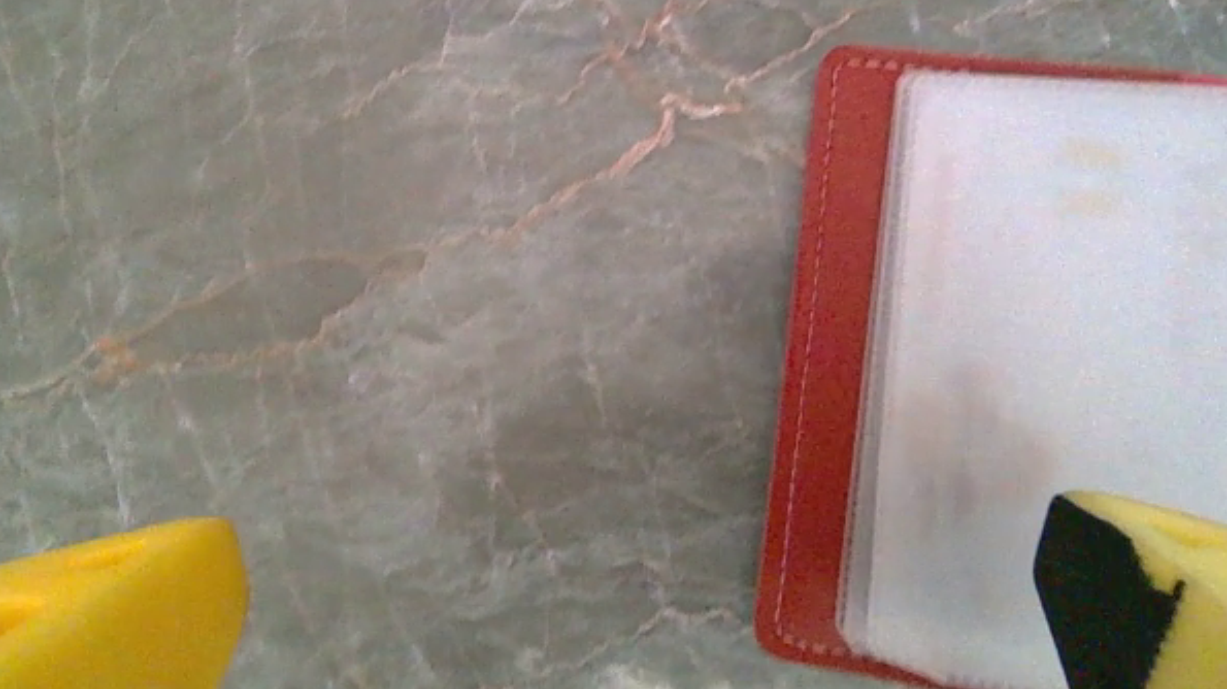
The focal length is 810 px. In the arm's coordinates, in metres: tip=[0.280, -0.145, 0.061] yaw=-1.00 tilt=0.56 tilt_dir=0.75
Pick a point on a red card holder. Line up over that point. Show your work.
Red card holder: at (805, 539)
Where the gripper would land: (673, 458)
Error right in the image: about 0.022 m
Error up in the image: about -0.013 m
Image right, in the arm's axes = (cos(yaw), sin(yaw)) = (cos(-1.00), sin(-1.00)) = (0.540, -0.841)
Image up, in the arm's axes = (-sin(yaw), cos(yaw)) = (0.841, 0.540)
Move = error right * image right + error up * image up = 0.022 * (0.540, -0.841) + (-0.013) * (0.841, 0.540) = (0.001, -0.026) m
New position = tip + move = (0.280, -0.145) + (0.001, -0.026) = (0.281, -0.171) m
Length of the move = sqrt(0.001^2 + (-0.026)^2) = 0.026 m
Lined up before the move (within 0.02 m)? 0.026 >= 0.02, so no
